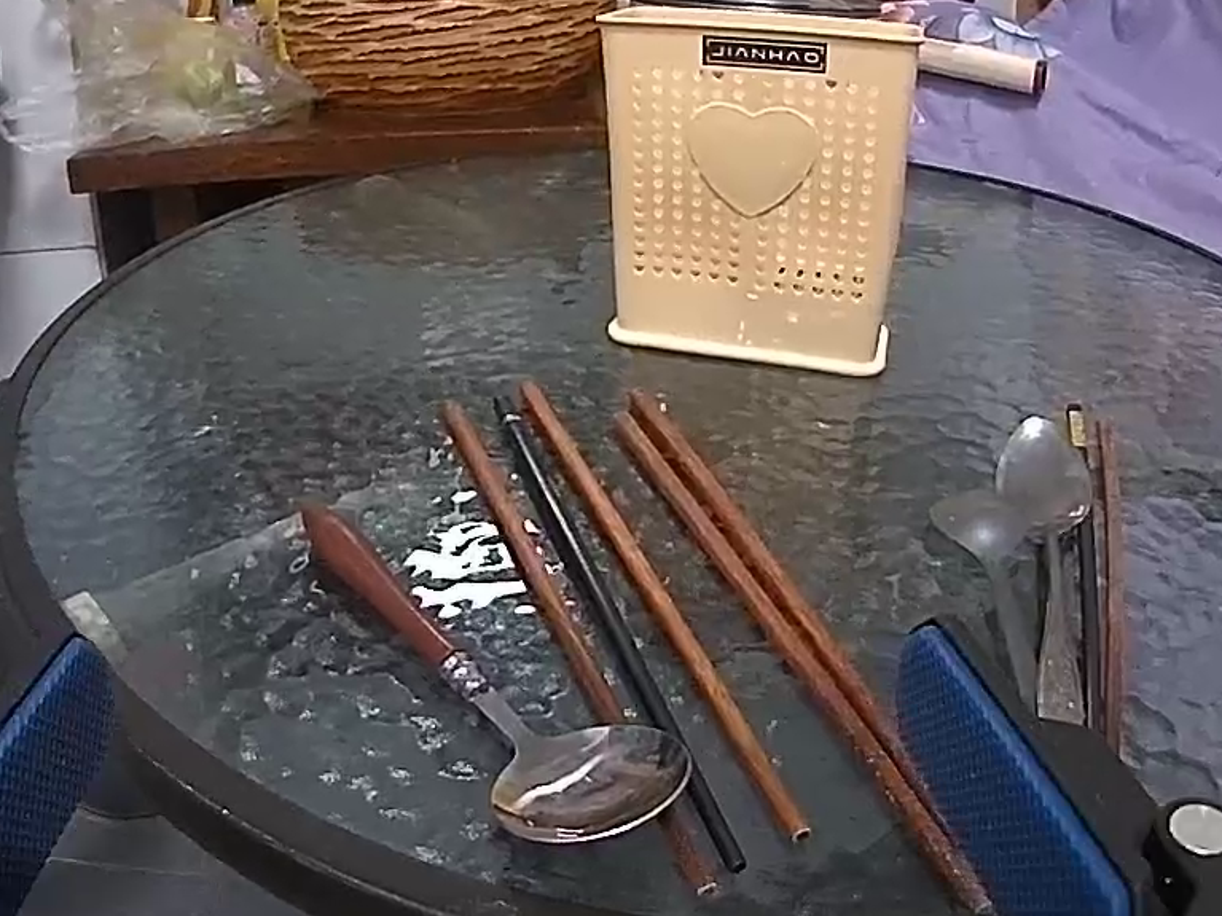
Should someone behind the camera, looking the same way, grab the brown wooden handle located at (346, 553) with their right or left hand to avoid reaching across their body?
left
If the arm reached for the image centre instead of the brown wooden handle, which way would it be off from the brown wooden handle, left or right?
right
